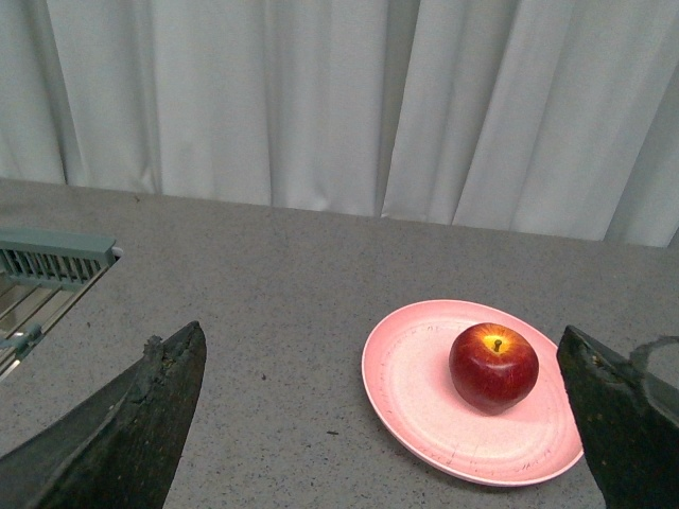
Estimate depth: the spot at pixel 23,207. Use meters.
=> 0.725 meters
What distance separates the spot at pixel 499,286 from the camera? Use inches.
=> 23.9 inches
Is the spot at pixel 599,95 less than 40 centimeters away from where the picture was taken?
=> no
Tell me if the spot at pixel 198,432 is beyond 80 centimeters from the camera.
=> no
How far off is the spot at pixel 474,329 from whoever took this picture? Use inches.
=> 16.5 inches
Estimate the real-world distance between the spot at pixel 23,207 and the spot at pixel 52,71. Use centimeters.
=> 23.5 centimeters
